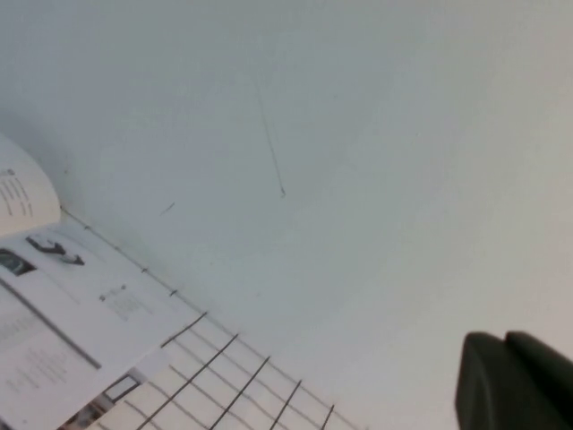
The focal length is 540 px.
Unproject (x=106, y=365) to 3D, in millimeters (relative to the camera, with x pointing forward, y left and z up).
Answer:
(514, 167, -130)

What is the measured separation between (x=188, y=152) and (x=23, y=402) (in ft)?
1.065

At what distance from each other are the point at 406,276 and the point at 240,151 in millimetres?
233

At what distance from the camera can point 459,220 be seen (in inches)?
22.10

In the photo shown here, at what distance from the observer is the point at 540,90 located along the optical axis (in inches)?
19.97

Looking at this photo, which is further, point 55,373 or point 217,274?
point 217,274

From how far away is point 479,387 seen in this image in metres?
0.102

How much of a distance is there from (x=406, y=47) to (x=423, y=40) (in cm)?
1.7

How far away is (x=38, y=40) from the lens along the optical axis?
2.181 ft

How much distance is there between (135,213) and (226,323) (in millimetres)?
180

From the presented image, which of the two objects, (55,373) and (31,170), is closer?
(55,373)

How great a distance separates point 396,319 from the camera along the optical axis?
24.07 inches

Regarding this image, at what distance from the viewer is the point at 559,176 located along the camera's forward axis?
0.521 meters

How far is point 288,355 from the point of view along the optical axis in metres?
0.668

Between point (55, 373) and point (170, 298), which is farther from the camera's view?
point (170, 298)

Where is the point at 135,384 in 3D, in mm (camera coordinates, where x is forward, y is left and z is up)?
(515, 141, -149)

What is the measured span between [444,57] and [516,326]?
0.284 m

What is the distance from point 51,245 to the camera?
615 millimetres

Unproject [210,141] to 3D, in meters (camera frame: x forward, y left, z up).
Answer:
(0.628, 0.086, 0.099)

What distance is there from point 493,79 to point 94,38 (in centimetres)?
44.5

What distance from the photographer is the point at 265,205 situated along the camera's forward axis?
0.627 meters
